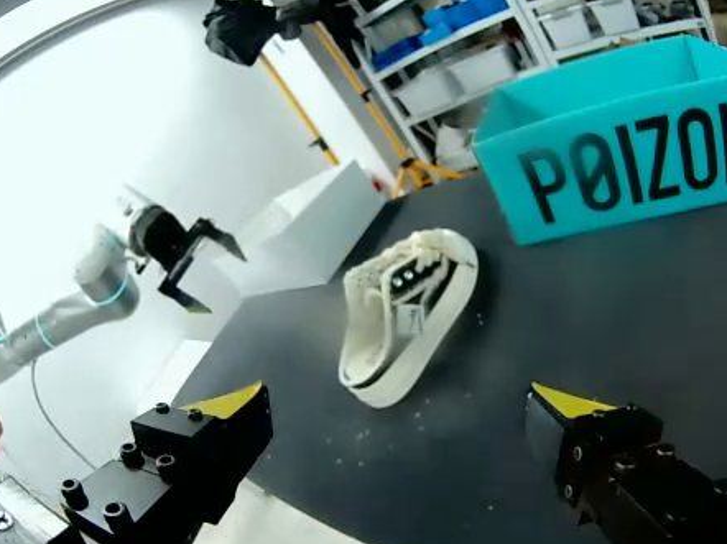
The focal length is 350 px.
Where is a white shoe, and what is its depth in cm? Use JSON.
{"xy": [407, 295], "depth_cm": 37.8}
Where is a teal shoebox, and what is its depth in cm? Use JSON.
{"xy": [658, 127], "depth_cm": 26.7}
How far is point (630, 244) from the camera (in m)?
0.334
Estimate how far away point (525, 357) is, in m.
0.316
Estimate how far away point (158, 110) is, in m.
1.418
